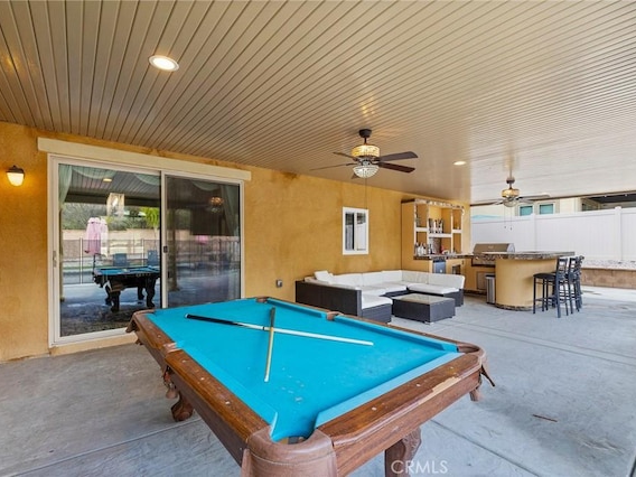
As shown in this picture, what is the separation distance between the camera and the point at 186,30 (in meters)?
2.02

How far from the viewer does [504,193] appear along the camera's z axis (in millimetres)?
5958

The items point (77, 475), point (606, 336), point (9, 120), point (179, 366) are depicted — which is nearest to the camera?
point (179, 366)

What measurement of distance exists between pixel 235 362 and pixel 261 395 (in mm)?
414

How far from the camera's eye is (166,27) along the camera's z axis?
1982mm

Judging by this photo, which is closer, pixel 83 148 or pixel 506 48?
pixel 506 48

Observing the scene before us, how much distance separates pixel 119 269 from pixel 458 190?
7120 mm

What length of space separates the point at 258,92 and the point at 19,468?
306 cm

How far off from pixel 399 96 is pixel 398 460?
8.98ft

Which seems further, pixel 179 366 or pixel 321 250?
pixel 321 250

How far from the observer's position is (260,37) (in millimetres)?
2086

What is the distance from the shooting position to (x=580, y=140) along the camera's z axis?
4.15 m

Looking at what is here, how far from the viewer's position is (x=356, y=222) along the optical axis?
23.4 feet

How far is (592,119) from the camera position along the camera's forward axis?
3.44 m

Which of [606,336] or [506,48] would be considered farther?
[606,336]

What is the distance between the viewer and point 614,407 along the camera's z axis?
252cm

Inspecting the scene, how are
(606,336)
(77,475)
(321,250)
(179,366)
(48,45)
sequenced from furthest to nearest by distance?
1. (321,250)
2. (606,336)
3. (48,45)
4. (77,475)
5. (179,366)

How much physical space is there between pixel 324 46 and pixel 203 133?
89.2 inches

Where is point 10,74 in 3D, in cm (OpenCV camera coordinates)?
(-240, -128, 252)

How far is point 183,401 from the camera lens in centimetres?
233

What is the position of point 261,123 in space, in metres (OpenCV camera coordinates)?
(-0.63, -1.28, 3.61)

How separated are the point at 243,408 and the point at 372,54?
229 centimetres

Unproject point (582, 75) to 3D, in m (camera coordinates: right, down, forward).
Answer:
(2.08, -1.28, 2.54)
